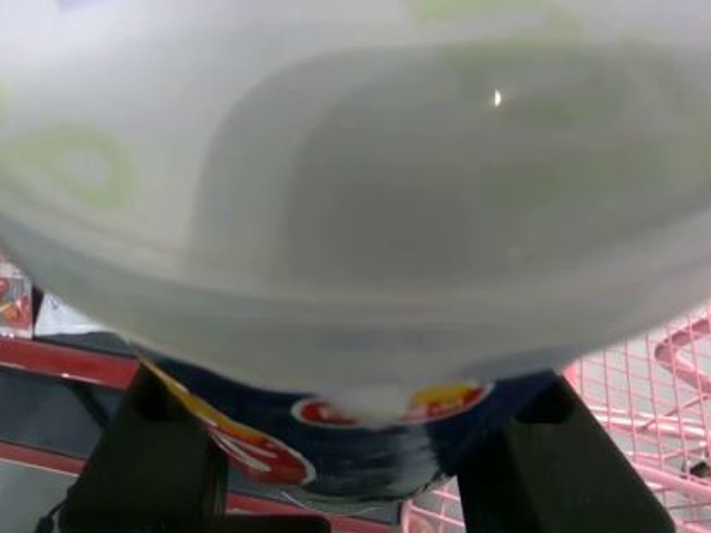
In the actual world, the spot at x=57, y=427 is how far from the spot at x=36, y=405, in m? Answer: 0.061 meters
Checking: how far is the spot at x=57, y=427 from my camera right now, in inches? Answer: 37.6 inches
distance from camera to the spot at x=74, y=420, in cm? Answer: 96.3 centimeters
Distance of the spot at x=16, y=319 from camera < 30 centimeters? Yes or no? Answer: No
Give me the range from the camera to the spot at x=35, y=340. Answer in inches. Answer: 24.9 inches
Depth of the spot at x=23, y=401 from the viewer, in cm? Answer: 96.7 centimeters
